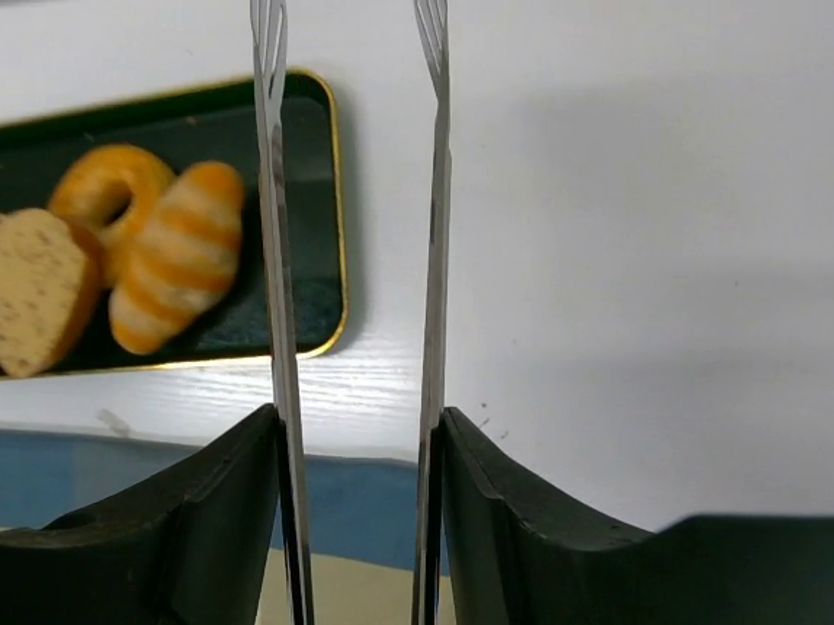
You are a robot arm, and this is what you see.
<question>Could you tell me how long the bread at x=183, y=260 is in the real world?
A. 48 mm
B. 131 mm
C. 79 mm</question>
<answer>B</answer>
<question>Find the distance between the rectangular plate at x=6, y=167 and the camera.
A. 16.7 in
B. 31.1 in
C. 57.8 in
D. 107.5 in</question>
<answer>A</answer>
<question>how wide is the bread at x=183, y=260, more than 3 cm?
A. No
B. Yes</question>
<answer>B</answer>
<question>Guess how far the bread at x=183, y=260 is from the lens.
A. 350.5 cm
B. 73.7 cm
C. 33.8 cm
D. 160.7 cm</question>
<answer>C</answer>
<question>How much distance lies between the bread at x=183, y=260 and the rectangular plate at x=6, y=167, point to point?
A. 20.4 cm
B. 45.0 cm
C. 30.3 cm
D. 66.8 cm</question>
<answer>A</answer>
